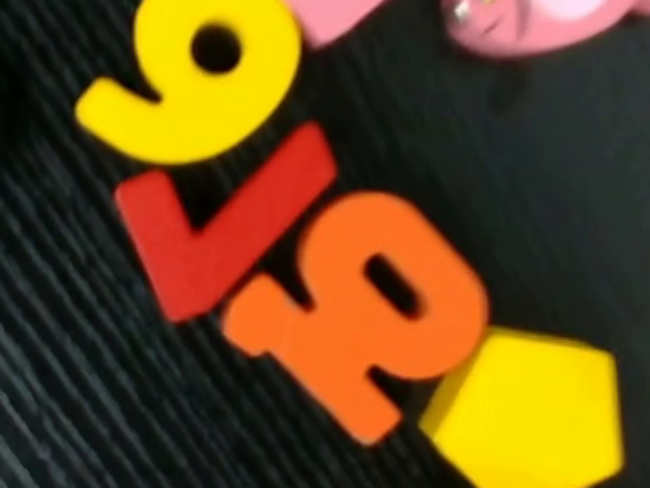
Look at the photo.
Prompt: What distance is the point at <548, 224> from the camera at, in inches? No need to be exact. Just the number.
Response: 8

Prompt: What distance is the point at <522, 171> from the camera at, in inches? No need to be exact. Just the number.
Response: 8

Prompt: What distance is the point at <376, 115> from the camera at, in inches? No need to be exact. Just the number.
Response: 8

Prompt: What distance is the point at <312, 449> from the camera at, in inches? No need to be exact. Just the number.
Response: 7

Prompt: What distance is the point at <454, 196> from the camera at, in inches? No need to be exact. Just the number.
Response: 8

